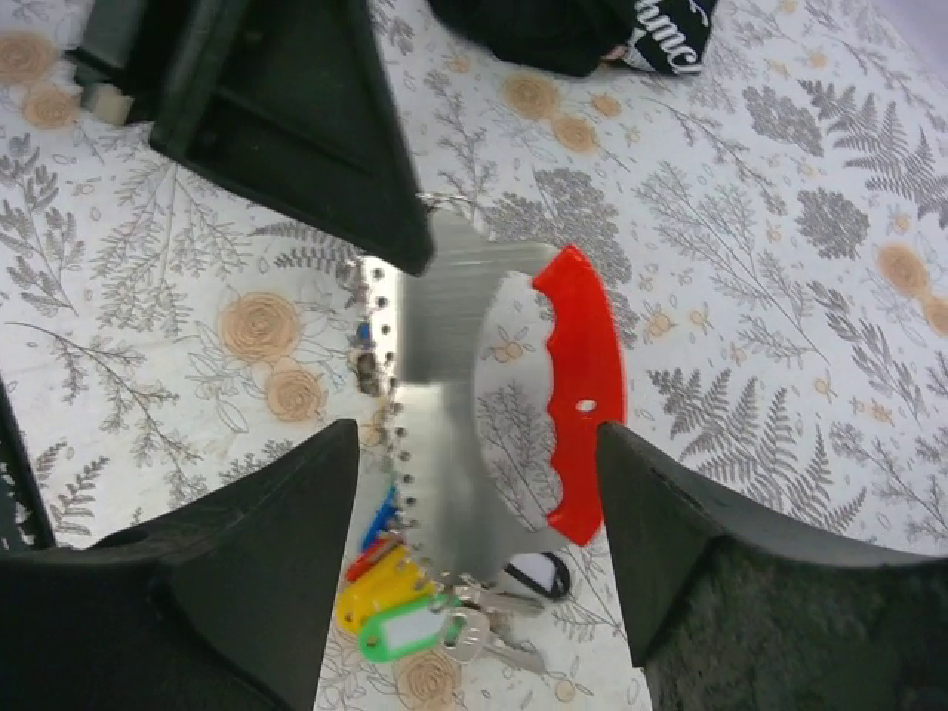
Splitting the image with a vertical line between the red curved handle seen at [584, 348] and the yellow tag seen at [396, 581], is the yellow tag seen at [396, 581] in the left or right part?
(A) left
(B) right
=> A
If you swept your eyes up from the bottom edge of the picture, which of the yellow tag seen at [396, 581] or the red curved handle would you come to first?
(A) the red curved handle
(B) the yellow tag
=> B
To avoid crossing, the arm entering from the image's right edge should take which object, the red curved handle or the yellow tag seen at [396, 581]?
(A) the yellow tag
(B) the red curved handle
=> B
